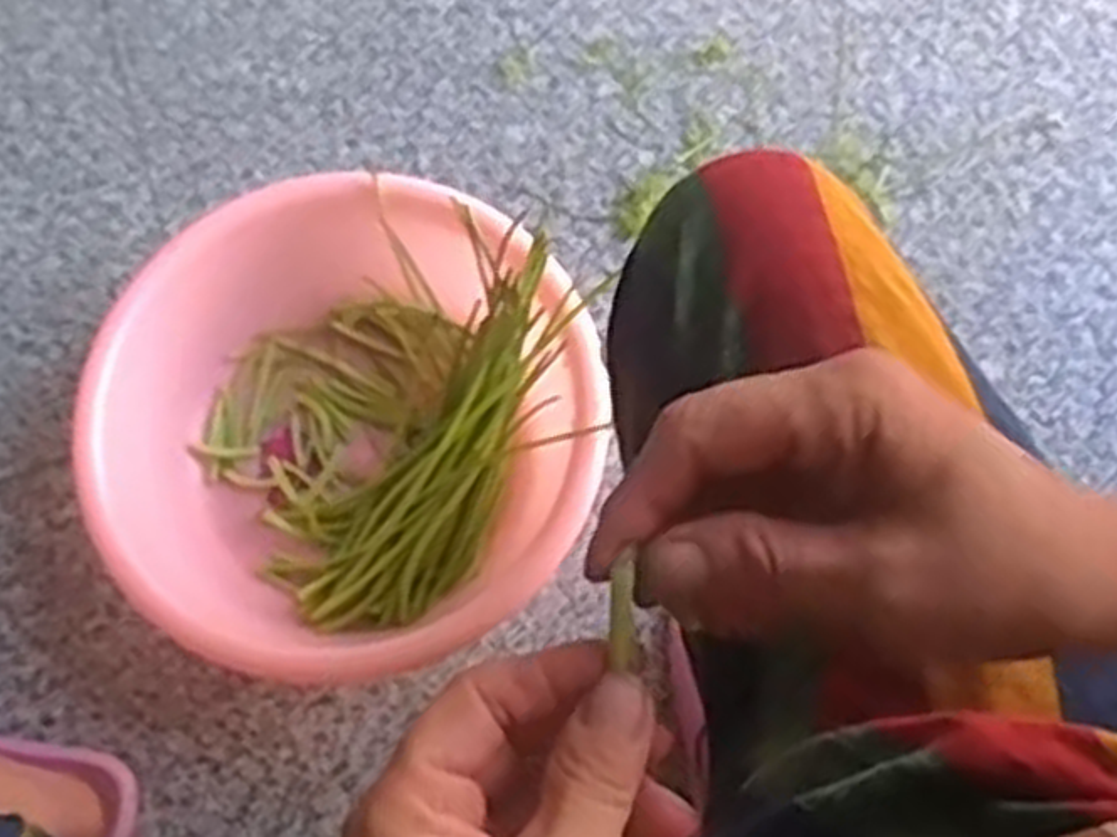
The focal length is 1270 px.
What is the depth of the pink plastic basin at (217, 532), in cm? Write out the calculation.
Edge pixels: (72, 410), (610, 410)
Actual size ≈ 35.4 cm
Size in the image = 610 − 72 = 538 px
Distance from the camera = focal length × actual size / size in the image = 1270 × 35.4 / 538 = 83.6 cm
